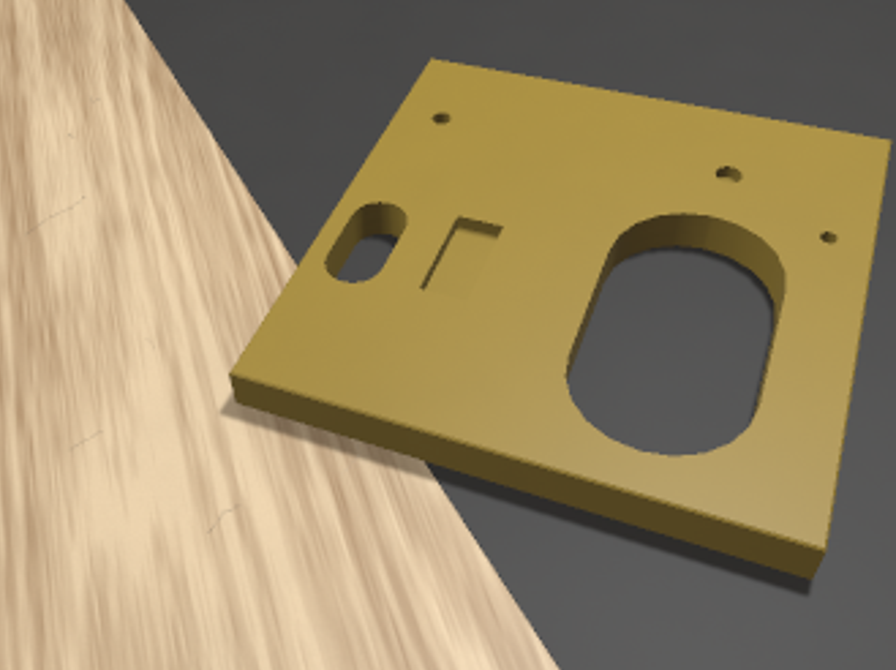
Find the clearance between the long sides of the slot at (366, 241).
1.5 centimetres
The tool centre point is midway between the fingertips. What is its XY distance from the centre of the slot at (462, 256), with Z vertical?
14.5 centimetres
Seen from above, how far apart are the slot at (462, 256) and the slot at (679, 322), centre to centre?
5.3 centimetres
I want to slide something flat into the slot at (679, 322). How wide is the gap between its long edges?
4.1 centimetres
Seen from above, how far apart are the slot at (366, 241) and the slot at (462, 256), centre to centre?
2.4 centimetres
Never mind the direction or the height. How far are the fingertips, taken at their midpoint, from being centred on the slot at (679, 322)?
13.7 centimetres
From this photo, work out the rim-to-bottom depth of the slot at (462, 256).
0.4 centimetres
